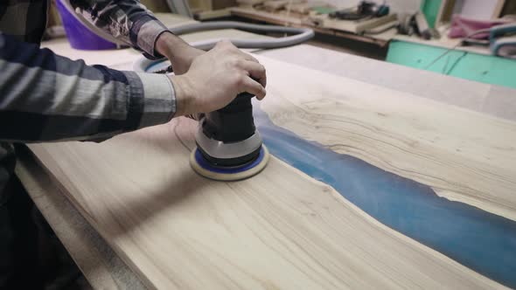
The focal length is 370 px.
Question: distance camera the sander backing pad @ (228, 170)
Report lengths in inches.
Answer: 28.3 inches.

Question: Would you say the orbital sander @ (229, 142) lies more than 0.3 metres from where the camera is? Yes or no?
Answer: Yes.

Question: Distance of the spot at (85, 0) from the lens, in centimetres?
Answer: 97.8 centimetres.

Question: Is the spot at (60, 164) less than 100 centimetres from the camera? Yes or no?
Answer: Yes.

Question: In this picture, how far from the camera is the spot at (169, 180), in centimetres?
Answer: 70.8 centimetres.

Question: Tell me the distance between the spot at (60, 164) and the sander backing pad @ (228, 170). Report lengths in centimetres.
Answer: 35.3 centimetres.

